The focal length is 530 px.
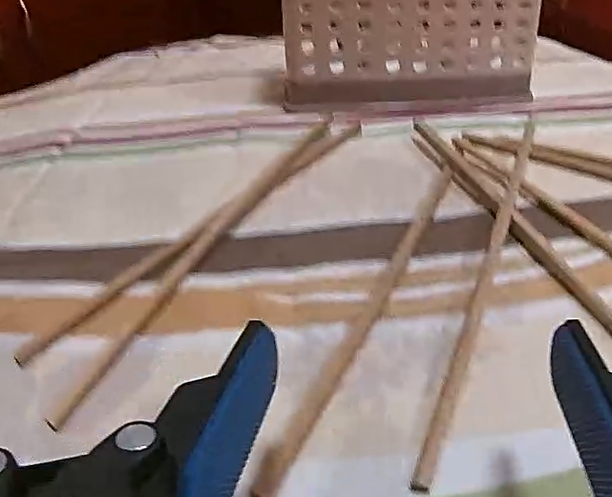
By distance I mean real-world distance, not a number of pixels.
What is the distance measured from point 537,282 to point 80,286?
202mm

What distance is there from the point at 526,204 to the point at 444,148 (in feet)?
0.210

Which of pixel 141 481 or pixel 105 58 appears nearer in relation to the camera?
pixel 141 481

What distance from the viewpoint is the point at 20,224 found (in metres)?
0.275

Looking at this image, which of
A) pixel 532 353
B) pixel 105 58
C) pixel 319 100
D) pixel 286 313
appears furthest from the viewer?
pixel 105 58

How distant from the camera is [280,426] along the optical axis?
0.167 m

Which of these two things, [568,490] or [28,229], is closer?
[568,490]

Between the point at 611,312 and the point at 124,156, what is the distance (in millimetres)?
292

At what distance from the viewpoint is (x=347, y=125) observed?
0.341m

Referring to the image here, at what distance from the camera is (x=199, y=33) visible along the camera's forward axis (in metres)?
0.997

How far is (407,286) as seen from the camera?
21.6 cm

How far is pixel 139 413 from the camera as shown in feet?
0.571

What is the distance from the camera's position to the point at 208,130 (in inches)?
13.88

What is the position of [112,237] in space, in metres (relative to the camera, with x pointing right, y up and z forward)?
(-0.099, 0.004, 0.259)

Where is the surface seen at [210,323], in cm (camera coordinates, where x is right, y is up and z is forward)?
(-3.8, -2.9, 20.8)

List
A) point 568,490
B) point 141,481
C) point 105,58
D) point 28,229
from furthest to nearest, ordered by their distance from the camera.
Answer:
point 105,58
point 28,229
point 568,490
point 141,481

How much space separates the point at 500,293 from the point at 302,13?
226 mm

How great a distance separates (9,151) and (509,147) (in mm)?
358

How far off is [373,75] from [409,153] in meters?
0.077

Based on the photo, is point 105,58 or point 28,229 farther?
point 105,58

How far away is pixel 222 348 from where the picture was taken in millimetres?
197

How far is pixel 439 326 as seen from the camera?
195 mm

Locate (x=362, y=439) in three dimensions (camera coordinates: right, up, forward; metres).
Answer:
(0.016, -0.060, 0.160)
